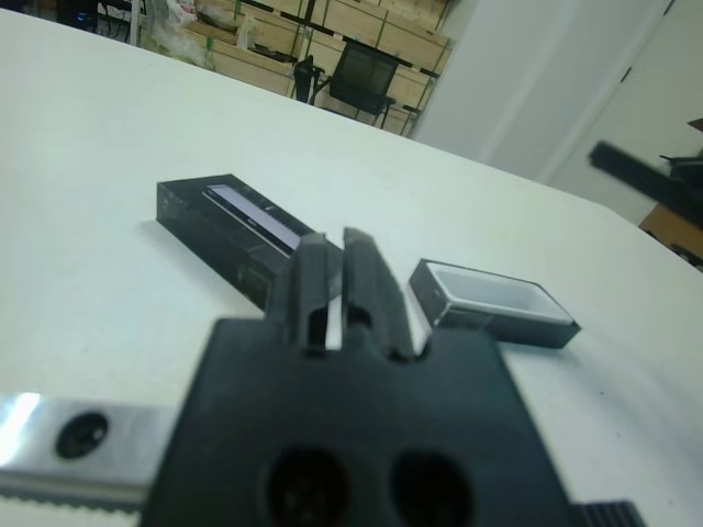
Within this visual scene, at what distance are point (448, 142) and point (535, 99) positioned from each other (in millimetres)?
708

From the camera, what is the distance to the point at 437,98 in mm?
2641

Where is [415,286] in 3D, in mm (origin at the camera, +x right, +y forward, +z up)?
(57, 227, -14)

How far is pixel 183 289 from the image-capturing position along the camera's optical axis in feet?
0.539

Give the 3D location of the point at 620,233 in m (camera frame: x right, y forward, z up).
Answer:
(0.528, 0.593, 0.060)

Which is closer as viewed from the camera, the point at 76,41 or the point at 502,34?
the point at 76,41

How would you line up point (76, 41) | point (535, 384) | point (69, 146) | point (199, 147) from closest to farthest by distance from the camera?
point (535, 384), point (69, 146), point (199, 147), point (76, 41)

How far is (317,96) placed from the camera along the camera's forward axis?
2.520 metres

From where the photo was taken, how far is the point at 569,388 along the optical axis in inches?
7.90

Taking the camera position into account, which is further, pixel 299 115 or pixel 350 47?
pixel 350 47

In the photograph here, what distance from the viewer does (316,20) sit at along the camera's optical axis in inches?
97.69

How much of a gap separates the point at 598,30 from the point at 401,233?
10.496ft

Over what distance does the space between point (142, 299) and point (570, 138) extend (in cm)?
345.0

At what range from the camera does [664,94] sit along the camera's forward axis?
206.4cm

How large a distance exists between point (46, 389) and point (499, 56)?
10.365 ft

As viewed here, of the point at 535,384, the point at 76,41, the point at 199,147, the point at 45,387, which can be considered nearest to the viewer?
the point at 45,387

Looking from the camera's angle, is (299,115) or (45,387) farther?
(299,115)

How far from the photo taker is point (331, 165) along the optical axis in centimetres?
39.4

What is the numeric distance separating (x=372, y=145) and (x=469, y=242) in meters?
0.272

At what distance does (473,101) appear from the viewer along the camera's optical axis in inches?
103.33

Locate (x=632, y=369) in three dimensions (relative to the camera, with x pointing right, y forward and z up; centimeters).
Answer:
(22.6, 24.1, -7.9)

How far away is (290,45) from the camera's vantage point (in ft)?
8.438

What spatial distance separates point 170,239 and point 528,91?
3.170 meters
